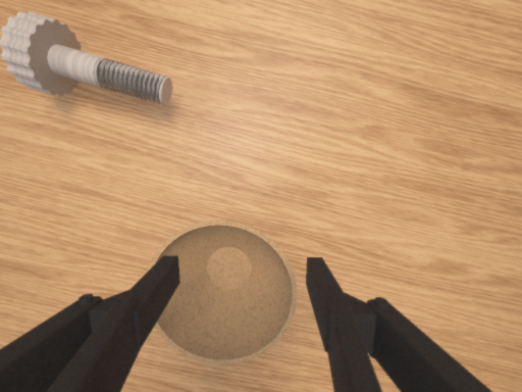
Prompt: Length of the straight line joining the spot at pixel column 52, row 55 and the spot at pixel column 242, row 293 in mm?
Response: 216

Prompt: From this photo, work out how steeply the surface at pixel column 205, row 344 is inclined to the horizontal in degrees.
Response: 67

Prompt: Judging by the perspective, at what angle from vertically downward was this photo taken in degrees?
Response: 8

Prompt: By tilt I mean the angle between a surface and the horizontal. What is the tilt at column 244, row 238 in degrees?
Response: 52

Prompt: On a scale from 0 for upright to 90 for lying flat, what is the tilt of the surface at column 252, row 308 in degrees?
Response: 40

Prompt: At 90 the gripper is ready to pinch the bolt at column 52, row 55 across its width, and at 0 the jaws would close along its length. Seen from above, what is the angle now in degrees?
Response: 16

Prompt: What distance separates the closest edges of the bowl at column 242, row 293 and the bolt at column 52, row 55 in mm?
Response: 86

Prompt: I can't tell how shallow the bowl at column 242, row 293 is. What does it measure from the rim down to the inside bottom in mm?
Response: 44

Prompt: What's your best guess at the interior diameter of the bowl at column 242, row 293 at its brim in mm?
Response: 97

